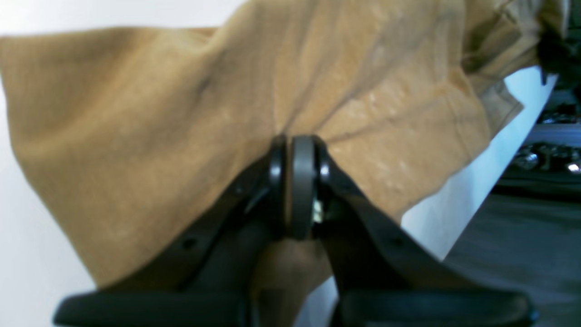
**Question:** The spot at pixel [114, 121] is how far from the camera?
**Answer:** ~9.6 cm.

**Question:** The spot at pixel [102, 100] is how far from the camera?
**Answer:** ~9.7 cm.

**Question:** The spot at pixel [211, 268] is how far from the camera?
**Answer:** ~6.1 cm.

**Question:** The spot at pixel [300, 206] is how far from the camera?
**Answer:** ~10.0 cm.

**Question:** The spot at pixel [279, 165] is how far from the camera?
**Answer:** ~9.9 cm.

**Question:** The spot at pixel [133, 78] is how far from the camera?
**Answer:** ~9.9 cm.

